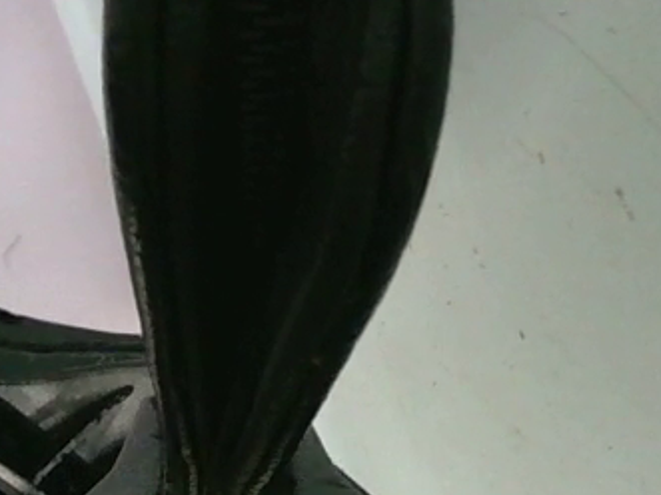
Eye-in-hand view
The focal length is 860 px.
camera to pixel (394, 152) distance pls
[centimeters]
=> around 7.5 cm
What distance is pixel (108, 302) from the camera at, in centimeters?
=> around 85.8 cm
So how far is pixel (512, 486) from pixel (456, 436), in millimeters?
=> around 32 mm
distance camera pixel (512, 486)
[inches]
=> around 11.6 in
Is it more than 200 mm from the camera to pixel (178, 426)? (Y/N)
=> N
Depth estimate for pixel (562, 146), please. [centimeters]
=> around 20.4 cm
